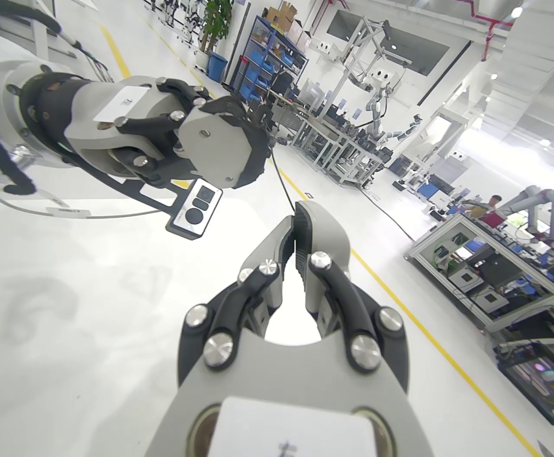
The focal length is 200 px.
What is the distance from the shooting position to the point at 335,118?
4.421m

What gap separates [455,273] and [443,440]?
200.5cm

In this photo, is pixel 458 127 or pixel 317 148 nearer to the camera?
pixel 317 148

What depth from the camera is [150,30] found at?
4.811m

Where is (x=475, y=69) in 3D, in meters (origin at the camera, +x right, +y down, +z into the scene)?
(4.321, -3.428, 4.575)

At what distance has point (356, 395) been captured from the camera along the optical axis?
0.162 feet

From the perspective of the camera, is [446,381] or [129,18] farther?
[129,18]

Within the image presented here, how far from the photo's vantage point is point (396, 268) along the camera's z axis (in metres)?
2.500

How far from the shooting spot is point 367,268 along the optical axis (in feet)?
6.996

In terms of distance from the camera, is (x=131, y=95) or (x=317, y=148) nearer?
(x=131, y=95)

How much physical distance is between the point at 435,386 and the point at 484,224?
2.216 metres

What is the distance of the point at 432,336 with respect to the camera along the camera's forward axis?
1.809 metres

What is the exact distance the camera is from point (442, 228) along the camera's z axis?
267.6 cm

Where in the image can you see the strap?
(283, 186)

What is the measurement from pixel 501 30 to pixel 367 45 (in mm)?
2834

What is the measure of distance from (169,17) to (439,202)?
30.060 feet

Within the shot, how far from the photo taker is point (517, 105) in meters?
4.299

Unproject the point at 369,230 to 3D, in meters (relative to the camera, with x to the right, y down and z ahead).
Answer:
(1.181, 0.269, 3.001)
